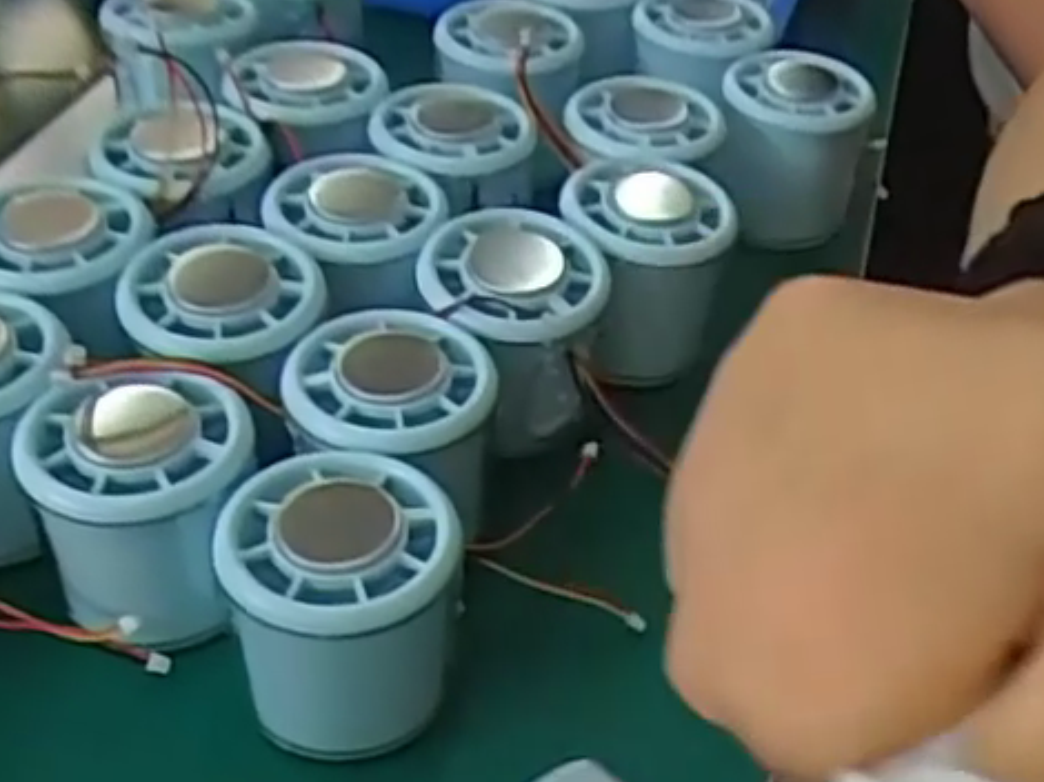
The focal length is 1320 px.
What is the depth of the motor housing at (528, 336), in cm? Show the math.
Endpoints: (513, 207), (513, 457)
Physical size ≈ 7.8 cm
Apparent size = 457 - 207 = 250 px
Depth = focal length · physical size / apparent size = 1320 · 7.8 / 250 = 41.2 cm
